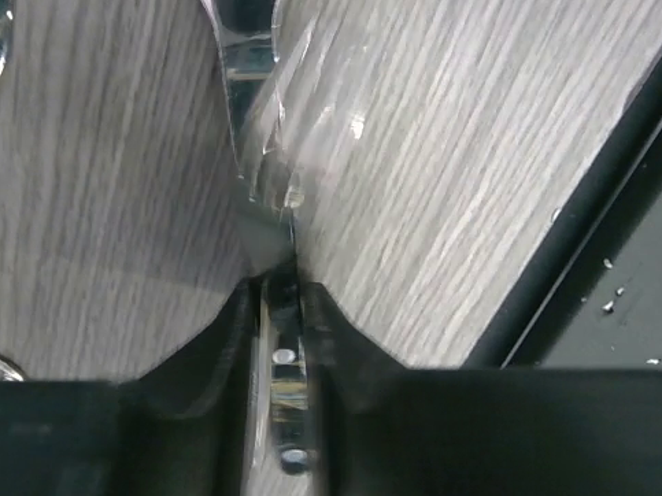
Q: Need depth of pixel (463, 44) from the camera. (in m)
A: Estimated at 0.121 m.
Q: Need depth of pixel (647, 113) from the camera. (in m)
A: Estimated at 0.139 m.
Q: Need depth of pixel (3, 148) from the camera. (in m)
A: Estimated at 0.121 m.
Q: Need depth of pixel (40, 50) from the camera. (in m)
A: Estimated at 0.110 m.
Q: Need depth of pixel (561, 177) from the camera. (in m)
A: Estimated at 0.144 m.
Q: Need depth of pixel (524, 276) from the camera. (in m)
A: Estimated at 0.162 m.
